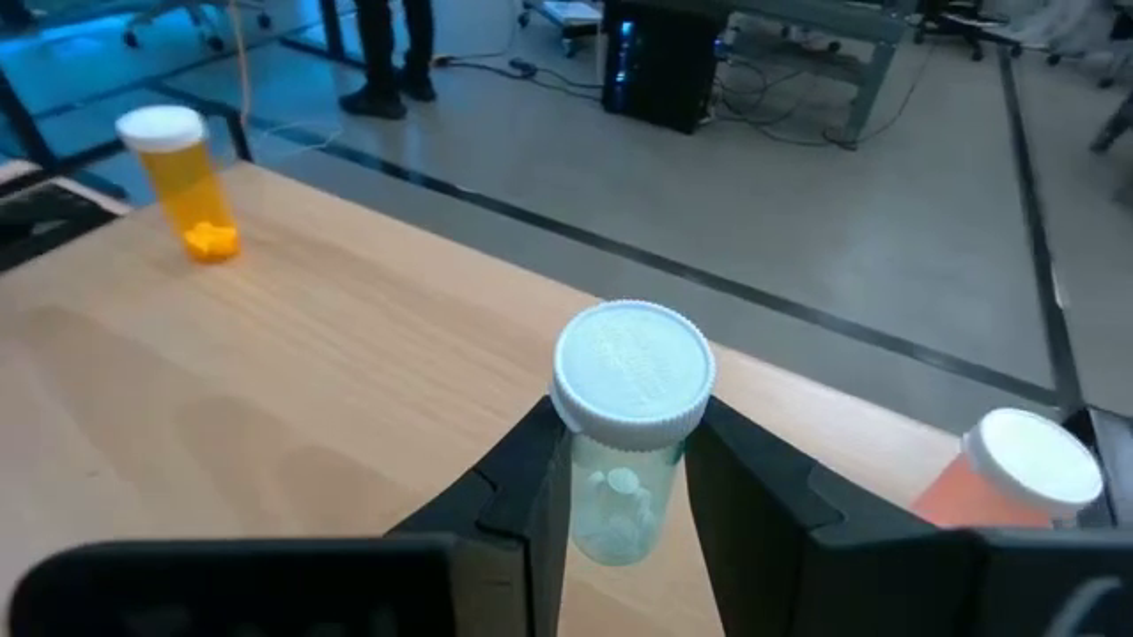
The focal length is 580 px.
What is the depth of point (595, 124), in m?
2.62
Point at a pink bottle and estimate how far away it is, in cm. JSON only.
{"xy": [1020, 480], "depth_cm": 13.3}
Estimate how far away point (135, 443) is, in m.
0.19
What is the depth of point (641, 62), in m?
2.54
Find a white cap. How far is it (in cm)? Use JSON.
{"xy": [634, 363], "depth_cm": 9.0}
